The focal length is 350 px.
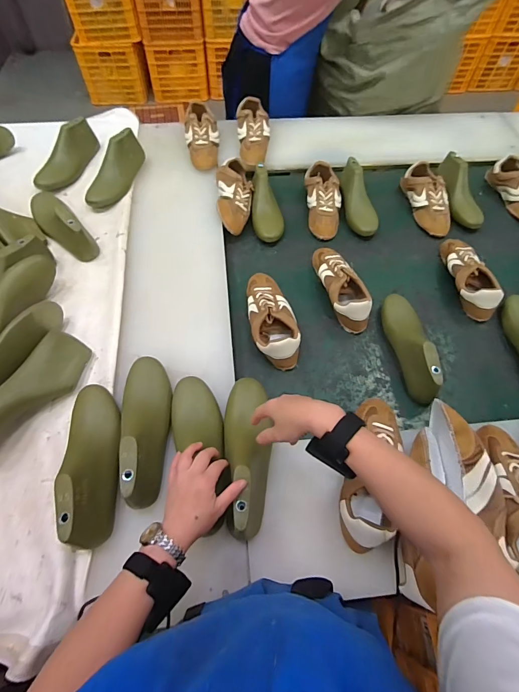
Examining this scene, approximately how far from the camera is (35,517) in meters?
0.57

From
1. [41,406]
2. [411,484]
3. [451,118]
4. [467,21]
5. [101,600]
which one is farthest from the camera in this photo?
[451,118]

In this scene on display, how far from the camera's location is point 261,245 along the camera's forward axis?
0.95m

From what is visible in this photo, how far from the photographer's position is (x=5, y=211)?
0.86m

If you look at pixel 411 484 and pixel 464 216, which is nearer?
pixel 411 484

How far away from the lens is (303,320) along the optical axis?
0.83 m

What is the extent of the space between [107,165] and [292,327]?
2.250ft

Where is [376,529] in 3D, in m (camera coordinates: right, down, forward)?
(0.166, 0.261, 0.502)

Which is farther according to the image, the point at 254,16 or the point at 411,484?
the point at 254,16

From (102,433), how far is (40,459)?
119 mm

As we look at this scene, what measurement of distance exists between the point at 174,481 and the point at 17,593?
0.29 m

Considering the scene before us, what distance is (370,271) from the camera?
35.64 inches

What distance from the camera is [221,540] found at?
21.69 inches

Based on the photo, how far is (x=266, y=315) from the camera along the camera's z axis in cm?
75.5

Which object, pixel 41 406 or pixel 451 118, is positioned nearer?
pixel 41 406

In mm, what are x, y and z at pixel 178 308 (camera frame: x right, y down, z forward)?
(-179, -84, 780)

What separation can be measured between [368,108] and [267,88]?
0.36 meters

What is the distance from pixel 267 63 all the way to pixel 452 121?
0.66 m

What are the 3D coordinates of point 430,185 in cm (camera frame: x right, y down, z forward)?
(48.0, -45.1, 98.9)

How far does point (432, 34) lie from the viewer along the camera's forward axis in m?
1.05

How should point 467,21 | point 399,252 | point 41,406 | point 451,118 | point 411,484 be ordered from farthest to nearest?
point 451,118
point 467,21
point 399,252
point 41,406
point 411,484

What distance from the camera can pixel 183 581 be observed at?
18.12 inches

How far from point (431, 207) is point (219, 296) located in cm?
65.6
